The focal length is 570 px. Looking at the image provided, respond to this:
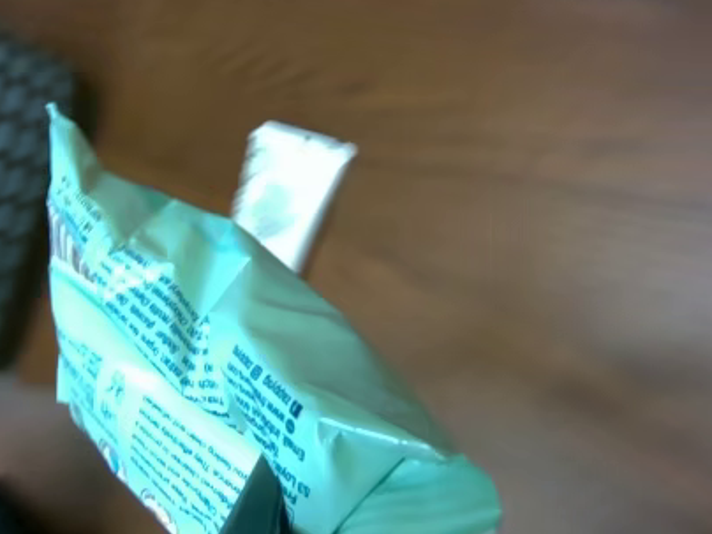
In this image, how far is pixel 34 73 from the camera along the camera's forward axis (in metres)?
0.496

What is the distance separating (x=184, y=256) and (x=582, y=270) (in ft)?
0.926

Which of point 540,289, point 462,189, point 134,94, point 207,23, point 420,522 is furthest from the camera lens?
point 134,94

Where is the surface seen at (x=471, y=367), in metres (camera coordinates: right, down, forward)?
(0.071, 0.063, 0.361)

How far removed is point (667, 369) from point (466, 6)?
26.3cm

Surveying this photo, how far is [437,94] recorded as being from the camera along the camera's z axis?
1.306 feet

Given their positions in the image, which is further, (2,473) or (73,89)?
(2,473)

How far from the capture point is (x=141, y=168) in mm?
536

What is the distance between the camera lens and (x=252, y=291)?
0.100 meters

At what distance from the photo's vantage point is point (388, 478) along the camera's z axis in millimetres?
79

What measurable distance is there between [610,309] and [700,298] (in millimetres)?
43

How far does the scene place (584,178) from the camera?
0.346m

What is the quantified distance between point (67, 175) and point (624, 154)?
307mm

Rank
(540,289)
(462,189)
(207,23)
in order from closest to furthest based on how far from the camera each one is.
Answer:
(540,289) < (462,189) < (207,23)

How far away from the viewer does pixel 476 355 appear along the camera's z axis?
1.183ft

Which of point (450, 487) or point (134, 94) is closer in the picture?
point (450, 487)

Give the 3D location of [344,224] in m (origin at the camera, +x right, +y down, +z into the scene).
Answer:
(-0.009, -0.031, 0.419)

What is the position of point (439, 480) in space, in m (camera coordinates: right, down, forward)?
(0.012, 0.030, 0.081)

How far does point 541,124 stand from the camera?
36.1cm

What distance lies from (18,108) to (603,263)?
0.484m

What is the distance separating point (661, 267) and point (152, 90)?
1.510 feet

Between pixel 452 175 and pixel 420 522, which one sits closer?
pixel 420 522

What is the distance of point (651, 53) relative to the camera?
0.338 metres
